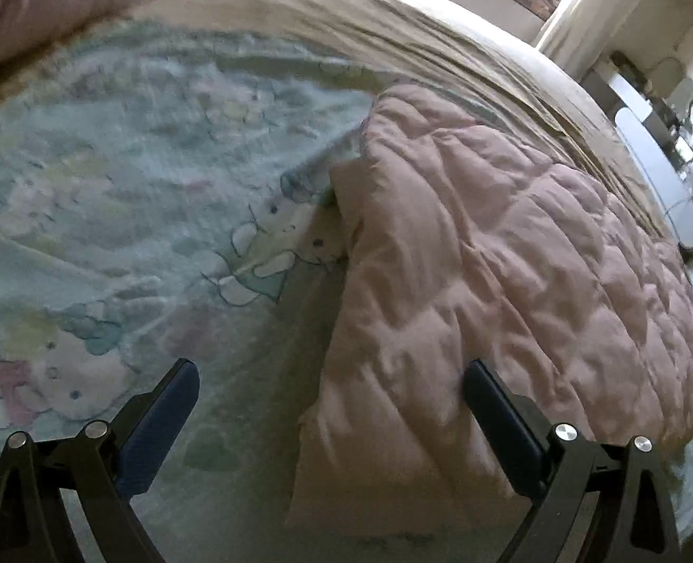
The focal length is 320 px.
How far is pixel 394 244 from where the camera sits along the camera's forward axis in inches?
5.08

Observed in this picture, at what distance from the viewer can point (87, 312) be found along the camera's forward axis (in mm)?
147

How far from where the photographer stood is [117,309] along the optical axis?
6.08 inches

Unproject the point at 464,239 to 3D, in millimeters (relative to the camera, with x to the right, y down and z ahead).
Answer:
(56, -20, 145)

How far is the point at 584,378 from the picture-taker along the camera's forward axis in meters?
0.119

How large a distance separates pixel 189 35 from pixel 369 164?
375 mm

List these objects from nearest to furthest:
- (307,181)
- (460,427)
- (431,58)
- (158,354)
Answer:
(460,427) → (158,354) → (307,181) → (431,58)

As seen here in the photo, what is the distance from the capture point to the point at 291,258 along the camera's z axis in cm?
20.4

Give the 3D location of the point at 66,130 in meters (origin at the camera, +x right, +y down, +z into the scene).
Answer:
(-0.266, -0.144, 0.196)

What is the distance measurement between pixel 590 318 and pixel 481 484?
103 mm

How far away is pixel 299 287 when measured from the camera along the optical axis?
19.7 cm

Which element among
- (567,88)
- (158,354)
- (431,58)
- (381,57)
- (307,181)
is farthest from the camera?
(567,88)

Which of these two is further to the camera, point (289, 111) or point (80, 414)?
point (289, 111)

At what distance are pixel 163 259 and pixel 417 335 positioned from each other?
0.156m

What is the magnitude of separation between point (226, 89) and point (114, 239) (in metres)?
0.195

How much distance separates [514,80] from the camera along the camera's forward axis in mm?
551

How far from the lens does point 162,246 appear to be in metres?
0.182

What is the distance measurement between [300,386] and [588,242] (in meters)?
0.195

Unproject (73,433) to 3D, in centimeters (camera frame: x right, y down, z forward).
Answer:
(-14.4, 8.4, 11.2)

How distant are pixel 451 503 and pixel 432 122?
21.5cm

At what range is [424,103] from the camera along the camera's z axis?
0.204m

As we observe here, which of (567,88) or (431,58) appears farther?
(567,88)

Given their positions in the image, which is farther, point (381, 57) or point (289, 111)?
point (381, 57)
